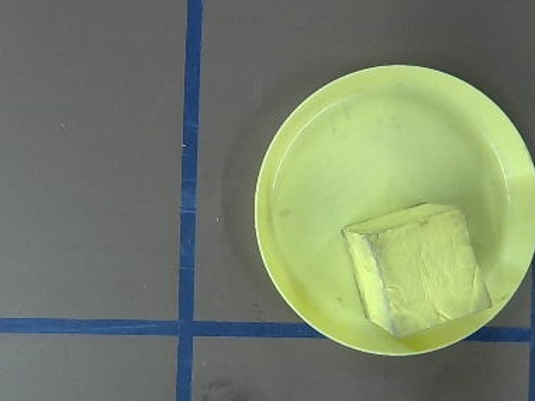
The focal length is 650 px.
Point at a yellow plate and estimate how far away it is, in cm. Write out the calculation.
Position in the image: (387, 139)
Edge pixels: (397, 65), (397, 353)
Size in the image = 353 - 65 = 288 px
Physical size ~ 18.4 cm
Distance = focal length * physical size / size in the image = 650 * 18.4 / 288 = 41.5 cm
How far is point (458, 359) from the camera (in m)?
0.435
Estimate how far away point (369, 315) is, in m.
0.418
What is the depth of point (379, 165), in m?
0.428
